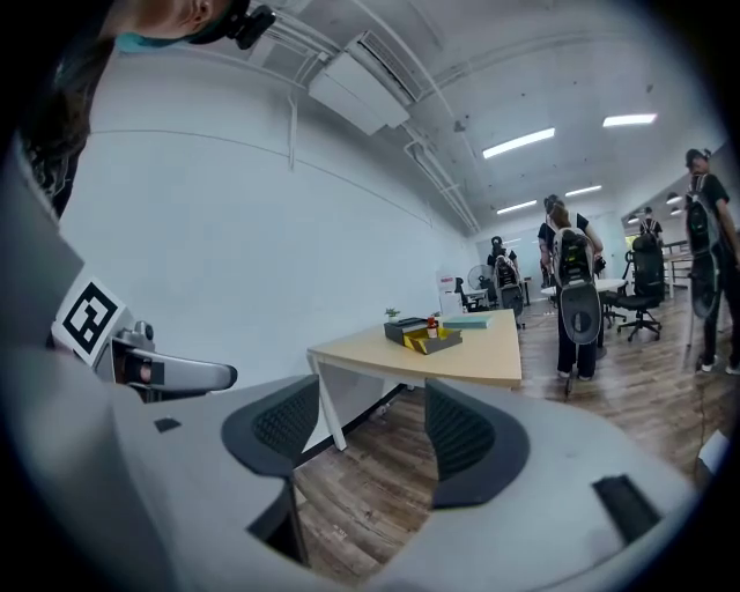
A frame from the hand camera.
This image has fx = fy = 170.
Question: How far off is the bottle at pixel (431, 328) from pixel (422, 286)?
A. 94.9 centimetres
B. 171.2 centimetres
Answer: B

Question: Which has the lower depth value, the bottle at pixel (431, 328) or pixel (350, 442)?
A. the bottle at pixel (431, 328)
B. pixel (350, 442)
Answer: A

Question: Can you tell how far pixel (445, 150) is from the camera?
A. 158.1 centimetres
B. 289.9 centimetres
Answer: B

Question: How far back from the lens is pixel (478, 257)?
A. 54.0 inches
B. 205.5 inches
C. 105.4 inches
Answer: B

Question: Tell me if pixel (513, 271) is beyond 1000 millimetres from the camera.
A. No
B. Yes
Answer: B

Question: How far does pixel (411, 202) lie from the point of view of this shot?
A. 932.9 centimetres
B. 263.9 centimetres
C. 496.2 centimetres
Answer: B

